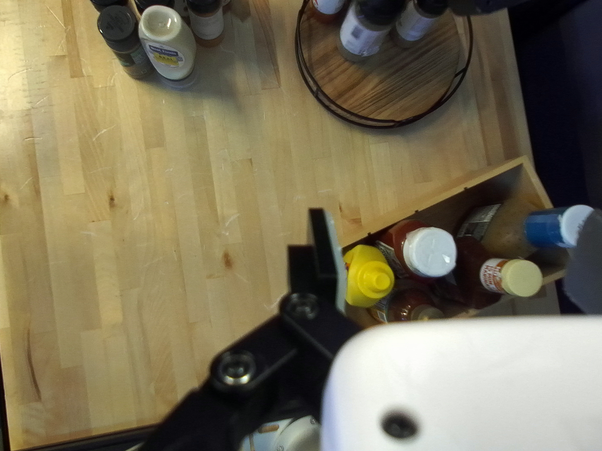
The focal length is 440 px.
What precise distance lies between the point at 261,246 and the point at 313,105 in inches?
8.35

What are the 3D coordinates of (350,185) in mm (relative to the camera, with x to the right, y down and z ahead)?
(69, -56, 620)

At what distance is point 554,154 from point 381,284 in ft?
1.87

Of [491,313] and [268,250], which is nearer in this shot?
[268,250]

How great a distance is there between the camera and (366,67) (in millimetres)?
604

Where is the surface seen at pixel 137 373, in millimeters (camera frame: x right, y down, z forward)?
(-215, 194, 568)

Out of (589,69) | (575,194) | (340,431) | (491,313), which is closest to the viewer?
(340,431)

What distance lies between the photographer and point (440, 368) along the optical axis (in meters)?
0.08

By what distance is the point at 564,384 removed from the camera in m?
0.08

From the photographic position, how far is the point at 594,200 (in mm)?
770

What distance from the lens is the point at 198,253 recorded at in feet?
1.92

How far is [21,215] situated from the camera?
1.821 feet

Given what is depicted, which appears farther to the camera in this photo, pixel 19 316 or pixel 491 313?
pixel 491 313

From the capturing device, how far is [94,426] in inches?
21.95

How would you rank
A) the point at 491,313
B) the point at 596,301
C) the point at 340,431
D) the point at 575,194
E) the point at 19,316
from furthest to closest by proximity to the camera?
the point at 575,194, the point at 491,313, the point at 19,316, the point at 596,301, the point at 340,431

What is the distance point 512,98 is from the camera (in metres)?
0.66

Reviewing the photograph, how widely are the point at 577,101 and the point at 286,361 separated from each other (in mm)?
856

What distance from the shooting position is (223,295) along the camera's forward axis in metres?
0.59

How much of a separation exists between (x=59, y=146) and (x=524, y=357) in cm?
61.7

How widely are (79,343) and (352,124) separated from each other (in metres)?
0.47

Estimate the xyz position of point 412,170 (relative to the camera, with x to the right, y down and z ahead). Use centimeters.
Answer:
(15.8, -7.9, 63.4)

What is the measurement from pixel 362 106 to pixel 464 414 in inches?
22.23
